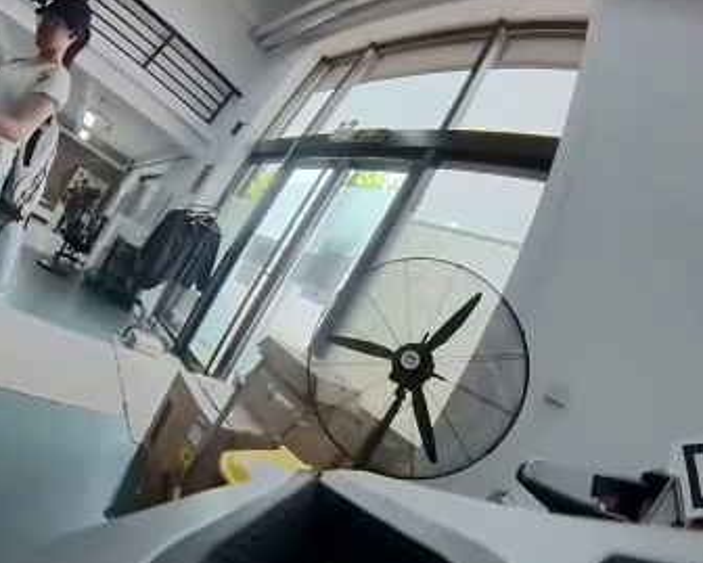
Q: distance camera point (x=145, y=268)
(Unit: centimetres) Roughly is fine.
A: 273
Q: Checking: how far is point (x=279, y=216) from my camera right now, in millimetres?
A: 3069
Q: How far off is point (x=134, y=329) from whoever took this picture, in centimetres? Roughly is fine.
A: 248
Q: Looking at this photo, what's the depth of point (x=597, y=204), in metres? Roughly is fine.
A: 1.29
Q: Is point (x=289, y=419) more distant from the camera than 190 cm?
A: No
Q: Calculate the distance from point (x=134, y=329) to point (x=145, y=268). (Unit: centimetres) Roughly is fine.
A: 63
